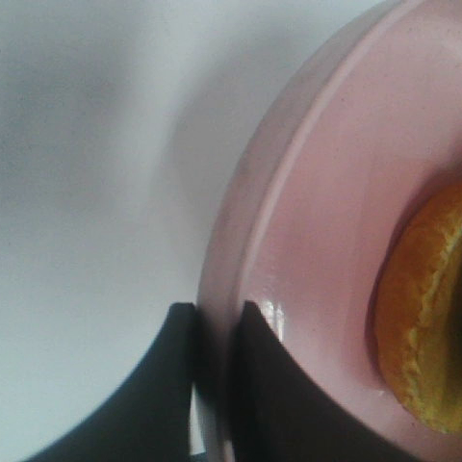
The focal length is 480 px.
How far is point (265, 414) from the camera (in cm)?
7.2
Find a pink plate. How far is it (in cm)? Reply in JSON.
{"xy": [334, 193], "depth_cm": 15.1}
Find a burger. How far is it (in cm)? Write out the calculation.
Pixel: (441, 307)
Edges: (444, 189), (444, 432)
Size in the image = 432 - 189 = 243 px
True size: about 8.2 cm
Distance from the camera = focal length * true size / size in the image = 480 * 8.2 / 243 = 16.2 cm
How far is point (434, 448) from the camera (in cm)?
18.3
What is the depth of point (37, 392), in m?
0.184
